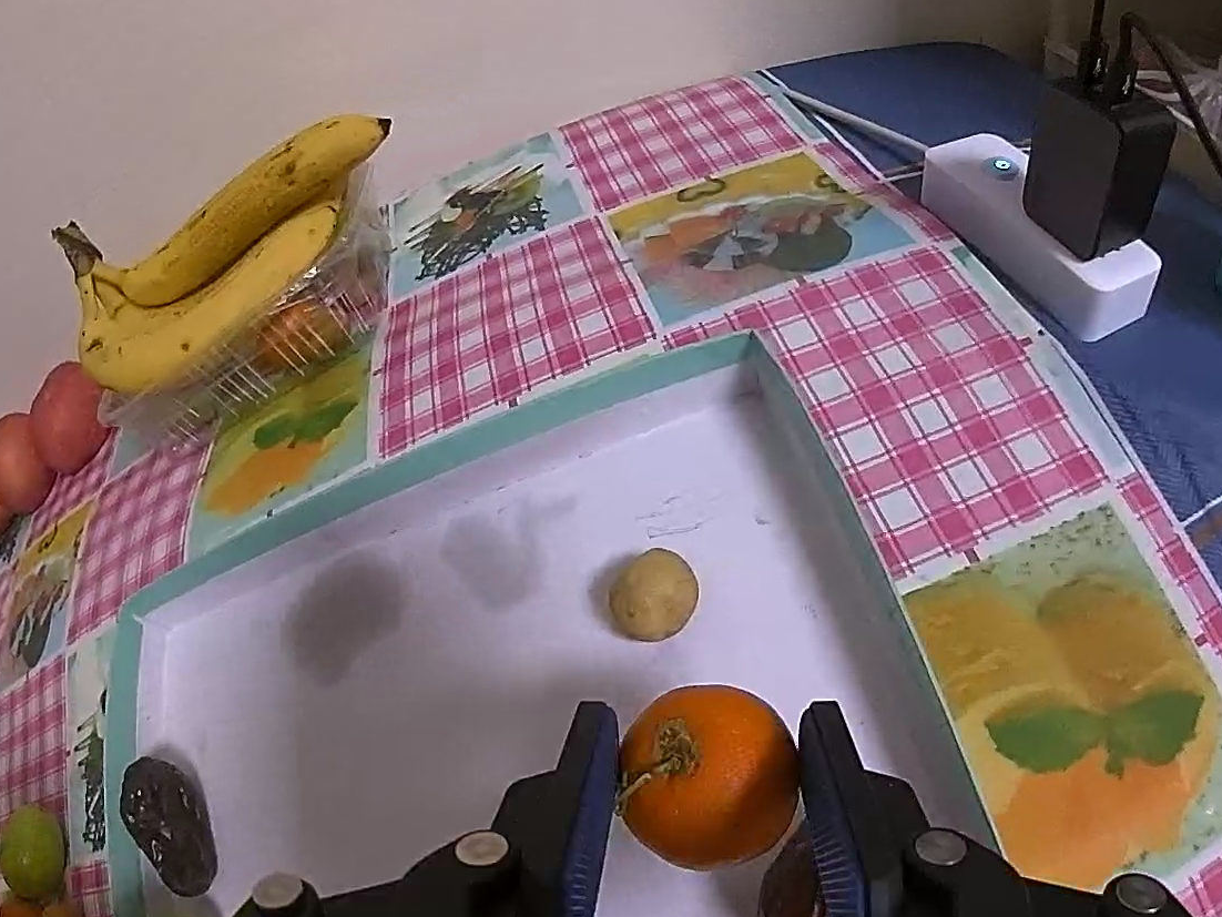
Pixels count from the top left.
Question: which way does the orange at pixel (706, 763) move in the image to get to the small tan fruit at pixel (651, 598), up or down?
Answer: up

Question: With respect to the camera, is the orange at pixel (706, 763) moved farther or closer when it's brought to the small tan fruit at pixel (651, 598)?
Answer: farther

Question: Is the width of the small tan fruit at pixel (651, 598) under 0.01 meters? True or false?
Answer: false

